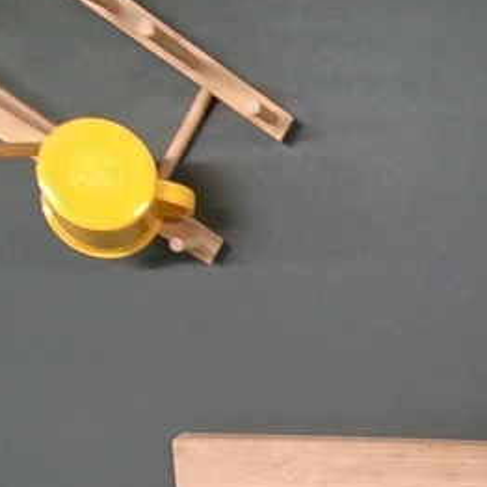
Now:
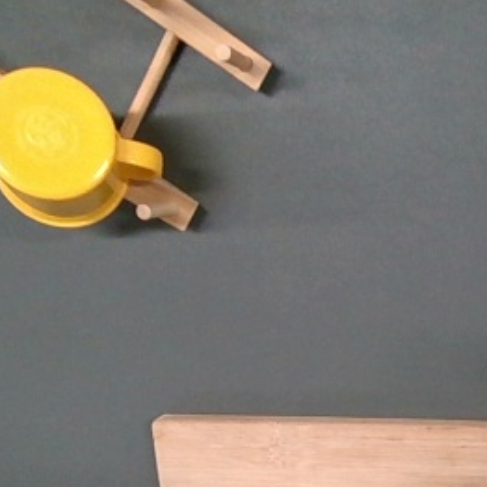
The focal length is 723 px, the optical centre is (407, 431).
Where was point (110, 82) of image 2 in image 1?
[149, 132]
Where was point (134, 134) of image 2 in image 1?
[169, 177]
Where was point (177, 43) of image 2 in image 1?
[211, 99]
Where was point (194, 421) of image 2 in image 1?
[212, 438]
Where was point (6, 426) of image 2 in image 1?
[36, 443]
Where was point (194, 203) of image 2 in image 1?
[219, 239]
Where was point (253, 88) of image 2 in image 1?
[277, 139]
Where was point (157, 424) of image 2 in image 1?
[177, 442]
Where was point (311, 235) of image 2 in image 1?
[324, 268]
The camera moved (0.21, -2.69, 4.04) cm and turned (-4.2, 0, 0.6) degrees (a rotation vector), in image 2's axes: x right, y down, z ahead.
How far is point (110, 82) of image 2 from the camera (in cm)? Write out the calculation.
Match in image 1: (149, 132)
Lens distortion: small
Without the rotation = (149, 132) rotated by (4.2, 0, -0.6) degrees = (137, 71)
Shift in x = 137 - 110 = 27 px
Pixels from centre = 137 - 407 = -270 px
Depth = (focal length * move right - pixels from centre * move ahead) / shift = (723 * 0.21 - (-270) * 4.04) / 27 = (151.83 - (-1090.8)) / 27 = 1242.63 / 27 = 46.0 cm
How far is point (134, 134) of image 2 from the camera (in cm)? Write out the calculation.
Match in image 1: (169, 177)
Lens distortion: small
Without the rotation = (169, 177) rotated by (4.2, 0, -0.6) degrees = (159, 118)
Shift in x = 159 - 134 = 25 px
Pixels from centre = 159 - 407 = -248 px
Depth = (focal length * move right - pixels from centre * move ahead) / shift = (723 * 0.21 - (-248) * 4.04) / 25 = (151.83 - (-1001.92)) / 25 = 1153.75 / 25 = 46.1 cm
